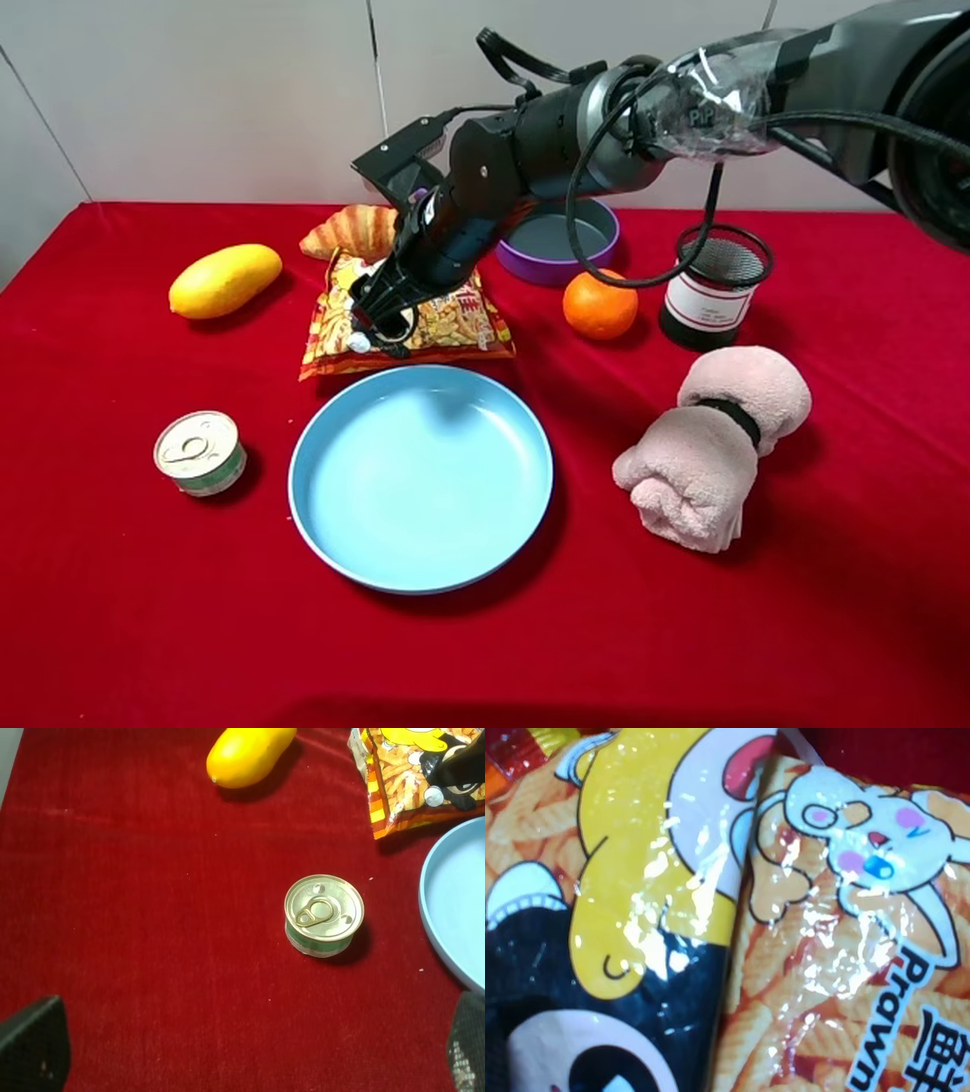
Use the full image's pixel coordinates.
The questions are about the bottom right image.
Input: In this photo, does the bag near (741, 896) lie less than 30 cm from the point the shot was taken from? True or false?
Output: true
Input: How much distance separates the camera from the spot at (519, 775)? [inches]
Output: 5.9 in from the camera.
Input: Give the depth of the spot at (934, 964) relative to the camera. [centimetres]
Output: Close to 11.7 cm.
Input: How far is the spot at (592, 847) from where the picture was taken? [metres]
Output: Its depth is about 0.124 m.
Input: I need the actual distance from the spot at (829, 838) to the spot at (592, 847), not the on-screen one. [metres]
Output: roughly 0.047 m
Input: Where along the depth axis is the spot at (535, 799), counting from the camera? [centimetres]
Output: That's 13.6 cm.
